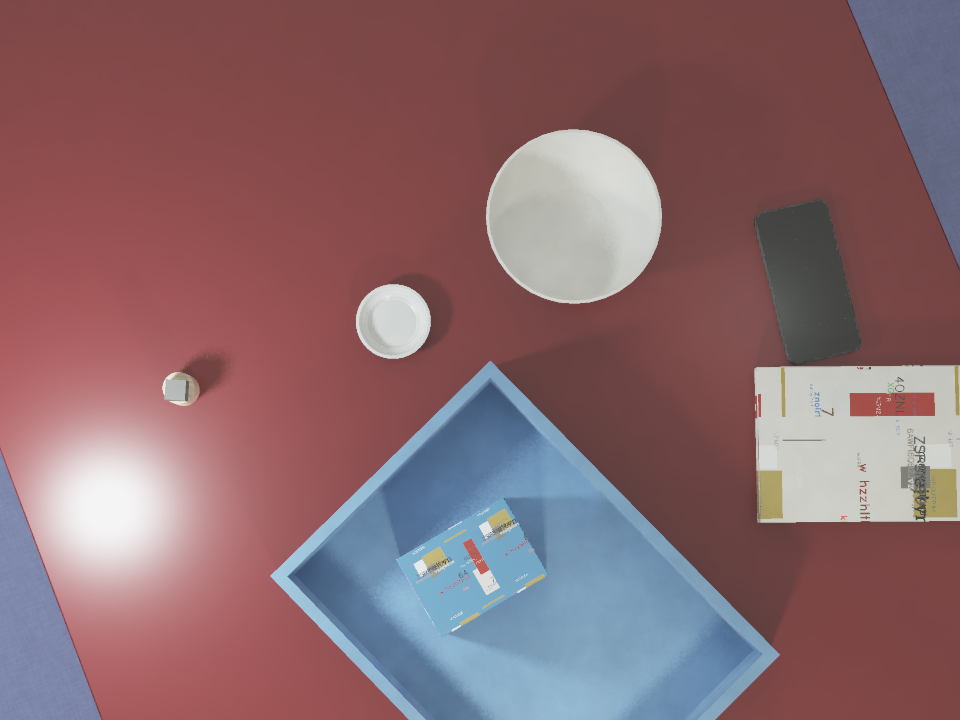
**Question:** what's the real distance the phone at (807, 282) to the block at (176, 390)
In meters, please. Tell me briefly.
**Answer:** 0.64 m

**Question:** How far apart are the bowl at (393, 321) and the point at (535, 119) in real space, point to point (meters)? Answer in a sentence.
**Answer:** They're about 0.25 m apart.

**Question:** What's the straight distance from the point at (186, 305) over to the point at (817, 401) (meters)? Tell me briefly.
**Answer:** Around 0.65 m, point to point.

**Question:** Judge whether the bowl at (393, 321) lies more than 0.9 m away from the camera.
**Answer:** yep

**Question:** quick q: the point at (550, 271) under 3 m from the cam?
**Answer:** yep

